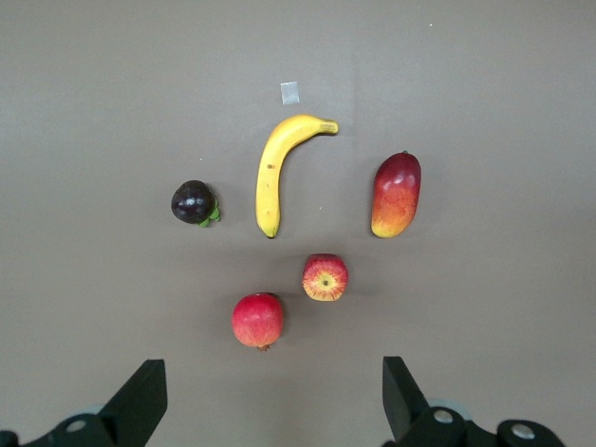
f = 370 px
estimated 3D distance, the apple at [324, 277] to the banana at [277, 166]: 17 cm.
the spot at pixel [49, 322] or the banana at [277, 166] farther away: The spot at pixel [49, 322].
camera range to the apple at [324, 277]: 51 cm.
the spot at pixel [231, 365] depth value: 61 cm.
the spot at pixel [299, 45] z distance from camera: 52 cm.
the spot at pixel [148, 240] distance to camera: 58 cm.
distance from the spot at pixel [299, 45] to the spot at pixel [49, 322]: 60 cm.
